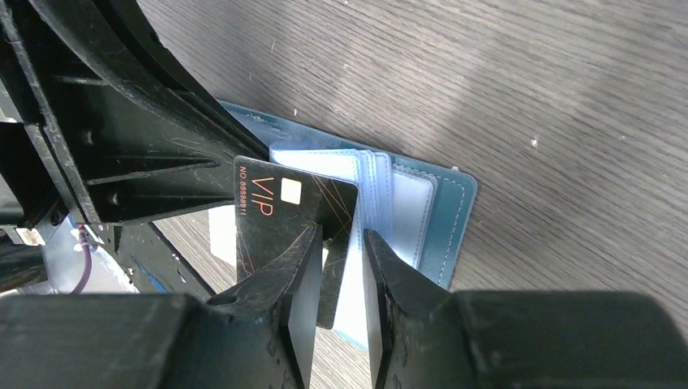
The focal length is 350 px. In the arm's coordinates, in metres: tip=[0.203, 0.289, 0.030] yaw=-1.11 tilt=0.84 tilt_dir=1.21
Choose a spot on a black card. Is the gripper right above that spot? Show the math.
Black card: pixel (284, 215)
Going straight down, the gripper lands at: (341, 233)
Gap right in the image ≈ -0.025 m
Gap up in the image ≈ 0.006 m
Image right, in the arm's axes = (cos(yaw), sin(yaw)) = (cos(-1.11), sin(-1.11)) = (0.445, -0.896)
Image up, in the arm's axes = (-sin(yaw), cos(yaw)) = (0.896, 0.445)
Move = gap right × image right + gap up × image up = -0.025 × (0.445, -0.896) + 0.006 × (0.896, 0.445) = (-0.006, 0.025) m
Goal = tip + move = (0.203, 0.289) + (-0.006, 0.025) = (0.197, 0.314) m
Distance to move = √((-0.006)² + 0.025²) = 0.026 m
Lined up (within 0.02 m)? 0.026 ≥ 0.02, so no
